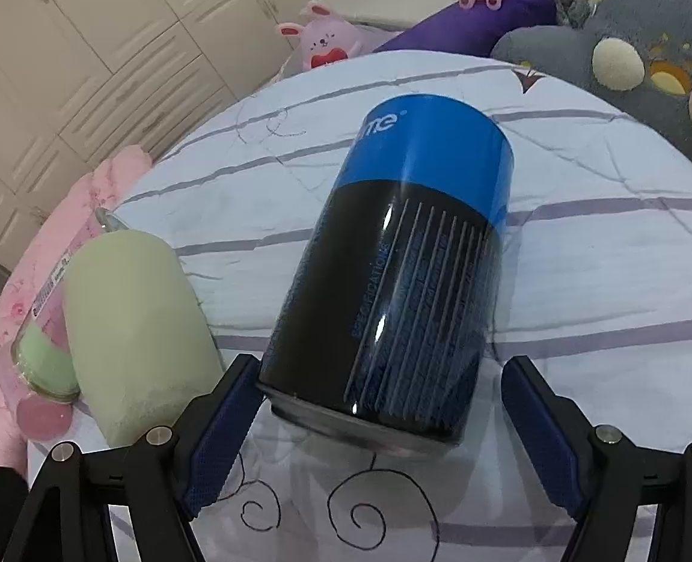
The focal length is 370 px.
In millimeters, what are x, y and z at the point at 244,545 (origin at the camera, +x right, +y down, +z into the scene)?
(-46, 113, 125)

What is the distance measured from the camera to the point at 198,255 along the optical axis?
0.745 feet

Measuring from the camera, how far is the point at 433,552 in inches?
3.86

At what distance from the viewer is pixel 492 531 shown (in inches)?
3.68

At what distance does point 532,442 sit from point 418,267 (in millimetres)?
58

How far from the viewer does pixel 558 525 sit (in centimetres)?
8.4

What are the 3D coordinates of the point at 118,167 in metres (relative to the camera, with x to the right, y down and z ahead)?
(-0.831, -0.391, 1.110)

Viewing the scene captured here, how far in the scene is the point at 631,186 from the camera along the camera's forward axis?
0.407 ft

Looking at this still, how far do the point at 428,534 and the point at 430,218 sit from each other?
0.338 feet

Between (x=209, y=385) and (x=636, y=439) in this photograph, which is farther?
(x=209, y=385)

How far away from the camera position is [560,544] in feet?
0.264

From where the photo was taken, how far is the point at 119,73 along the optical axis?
129.0 centimetres

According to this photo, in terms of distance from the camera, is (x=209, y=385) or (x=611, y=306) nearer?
(x=611, y=306)

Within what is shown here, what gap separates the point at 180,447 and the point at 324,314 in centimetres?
4.5

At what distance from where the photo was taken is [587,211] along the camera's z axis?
0.427ft

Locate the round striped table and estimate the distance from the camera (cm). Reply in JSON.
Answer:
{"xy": [628, 273], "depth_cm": 11.0}

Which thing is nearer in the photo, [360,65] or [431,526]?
[431,526]

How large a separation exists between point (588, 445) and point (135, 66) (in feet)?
6.326

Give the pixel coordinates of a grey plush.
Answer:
[688,81]
